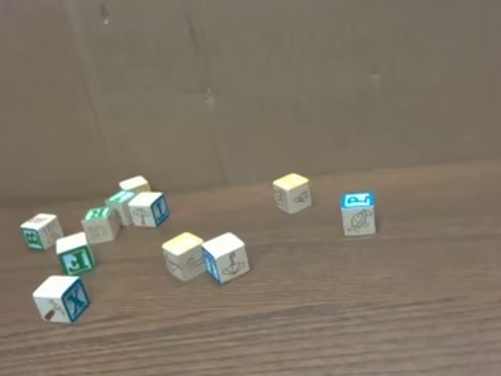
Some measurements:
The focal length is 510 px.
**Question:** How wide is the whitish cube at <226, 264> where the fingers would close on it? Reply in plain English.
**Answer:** The physical width of the whitish cube at <226, 264> comes out to 38 millimeters.

